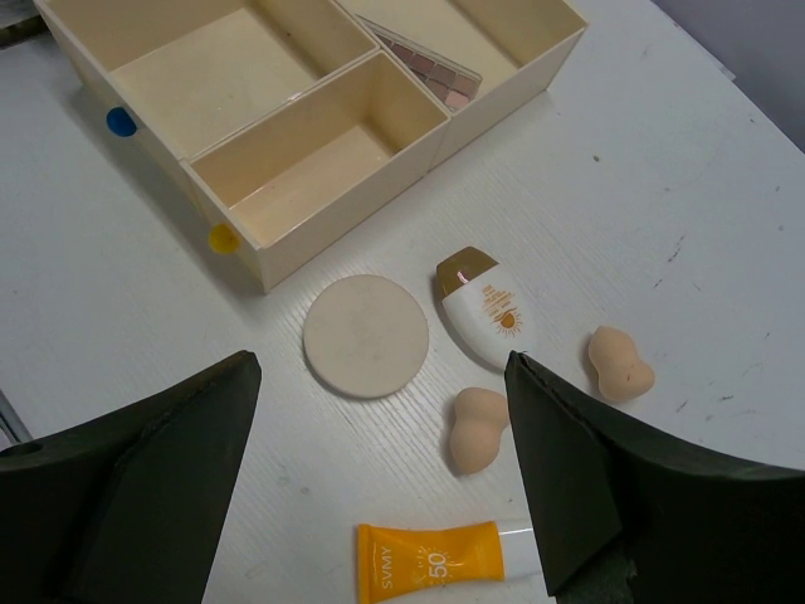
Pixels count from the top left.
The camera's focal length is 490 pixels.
(1) i need to know: does the orange tube go farther from the camera or closer to the camera when it's moved to the brownish palette?
Solution: Farther.
(2) Express, in the camera's frame, the shift needed to bring the orange tube at <400, 563> to the location of the white oval bottle at <484, 302>: left/right, up/down, forward/back. Measure in inches.
Solution: Right 2.4 inches, up 6.2 inches, forward 2.4 inches.
(3) With the gripper held still, would the brown cap at <468, 263> need to move right to line up with it? (Y/N)
Solution: N.
